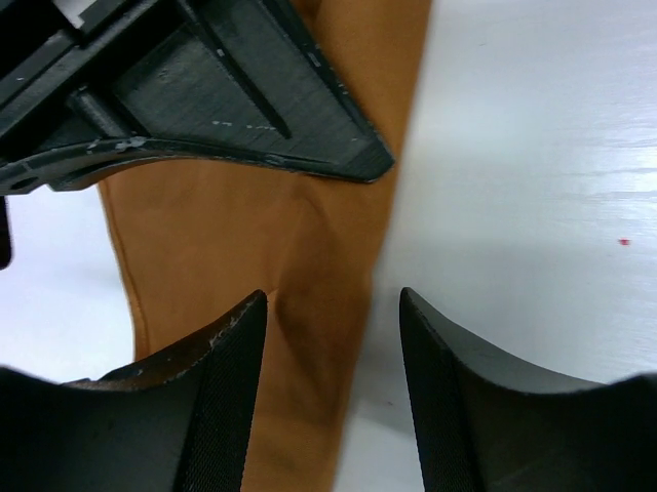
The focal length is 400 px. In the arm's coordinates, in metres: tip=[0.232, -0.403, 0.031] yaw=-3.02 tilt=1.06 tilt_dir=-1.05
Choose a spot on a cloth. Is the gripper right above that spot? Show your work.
Cloth: at (208, 233)
Spot straight below the gripper: (353, 295)
Gap right in the image ≈ -0.089 m
Gap up in the image ≈ 0.030 m
Image right, in the arm's axes = (cos(yaw), sin(yaw)) = (cos(-3.02), sin(-3.02)) = (-0.993, -0.121)
Image up, in the arm's axes = (-sin(yaw), cos(yaw)) = (0.121, -0.993)
Move = gap right × image right + gap up × image up = -0.089 × (-0.993, -0.121) + 0.030 × (0.121, -0.993) = (0.092, -0.019) m
New position = tip + move = (0.232, -0.403) + (0.092, -0.019) = (0.324, -0.422) m
Length of the move = √(0.092² + (-0.019)²) = 0.094 m
Lined up (within 0.02 m)? 0.094 ≥ 0.02, so no
